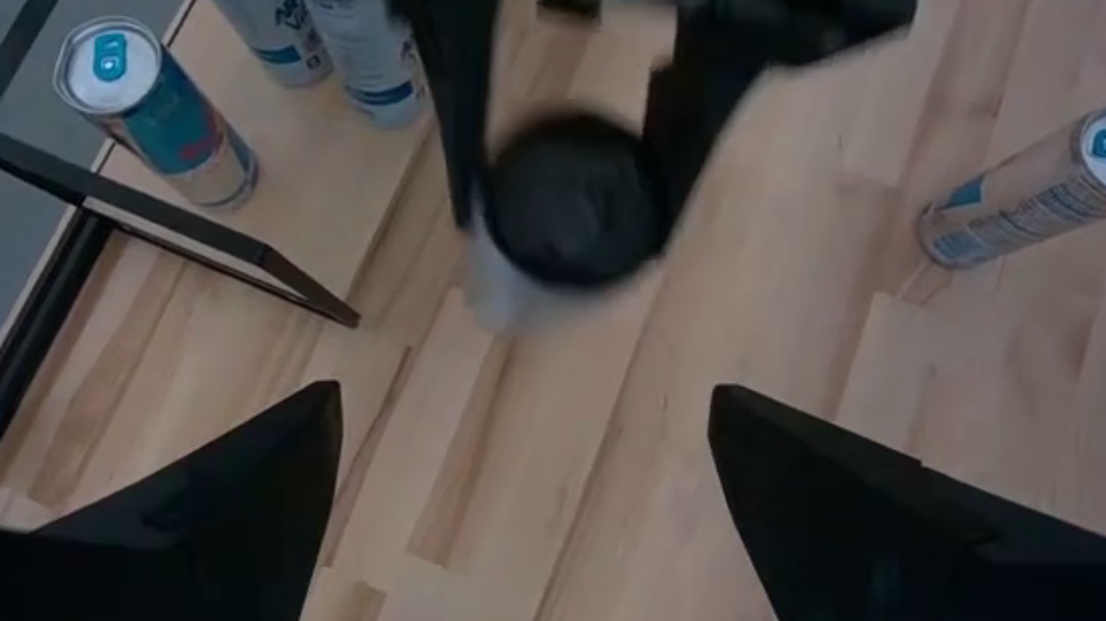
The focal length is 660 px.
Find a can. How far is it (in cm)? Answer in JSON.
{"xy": [122, 81], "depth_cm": 30.7}
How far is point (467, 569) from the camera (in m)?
0.42
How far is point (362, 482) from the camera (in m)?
0.43
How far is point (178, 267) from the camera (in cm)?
47.0
